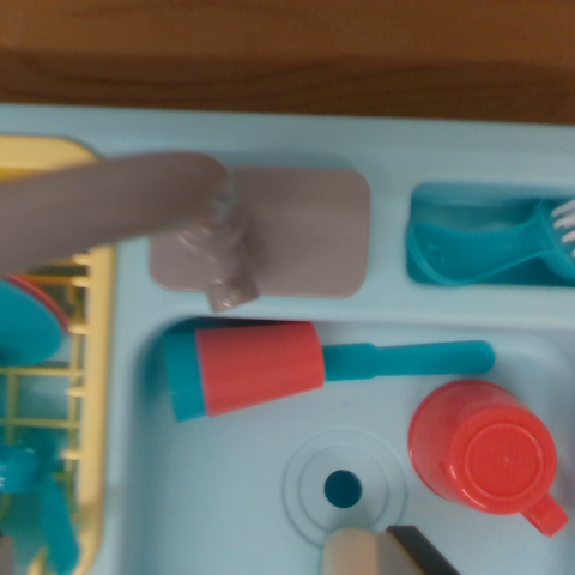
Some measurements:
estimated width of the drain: 57 mm.
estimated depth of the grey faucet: 133 mm.
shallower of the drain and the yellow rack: The yellow rack.
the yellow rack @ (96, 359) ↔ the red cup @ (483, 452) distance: 165 mm.
